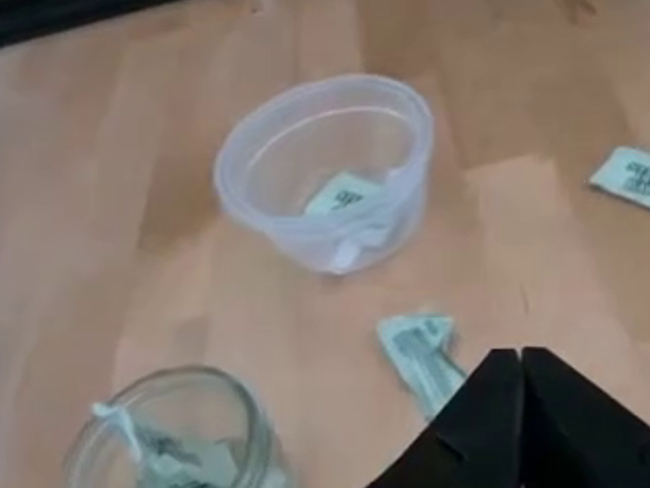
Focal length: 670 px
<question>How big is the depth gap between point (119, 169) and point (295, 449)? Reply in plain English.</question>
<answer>Compared with point (295, 449), point (119, 169) is farther from the lens by 177 mm.</answer>
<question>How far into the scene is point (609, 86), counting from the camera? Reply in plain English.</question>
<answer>Point (609, 86) lies at roughly 367 mm from the camera.</answer>
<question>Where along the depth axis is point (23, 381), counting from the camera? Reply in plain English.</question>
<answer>In this image, the depth of point (23, 381) is roughly 352 mm.</answer>
